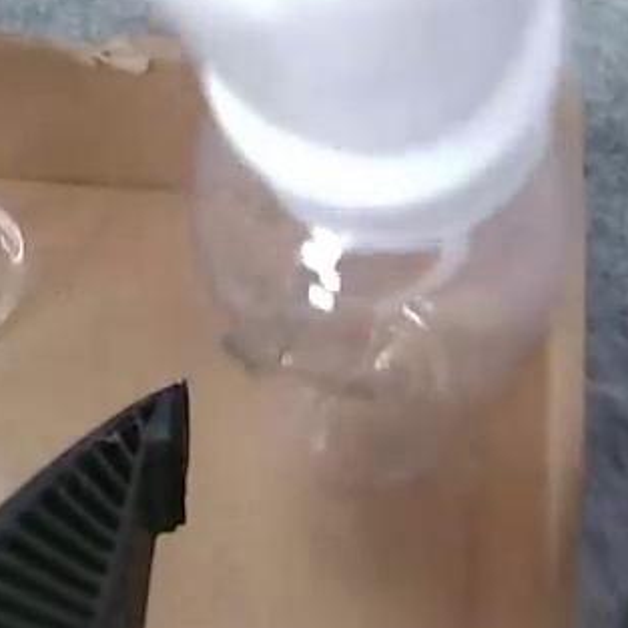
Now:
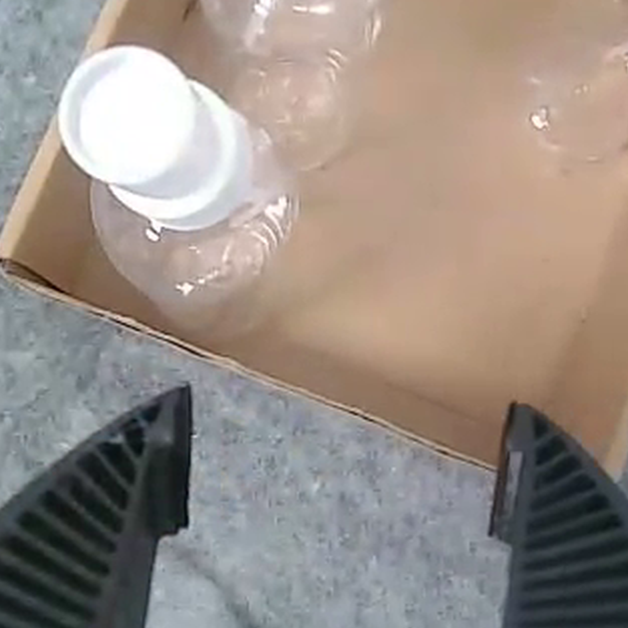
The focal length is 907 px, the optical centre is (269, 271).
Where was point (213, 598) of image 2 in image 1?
out of view
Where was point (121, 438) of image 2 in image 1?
on the gripper
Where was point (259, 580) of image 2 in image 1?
out of view
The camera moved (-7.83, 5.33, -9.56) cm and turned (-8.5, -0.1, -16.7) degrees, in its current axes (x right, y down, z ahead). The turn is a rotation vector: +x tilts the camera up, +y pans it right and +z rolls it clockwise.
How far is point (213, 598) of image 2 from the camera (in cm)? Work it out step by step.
Match in image 1: out of view, so can't triangulate
Estimated depth ≈ 25.8 cm
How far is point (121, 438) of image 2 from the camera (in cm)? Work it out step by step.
Match in image 1: it moves with the camera, so can't triangulate
Estimated depth ≈ 11.9 cm
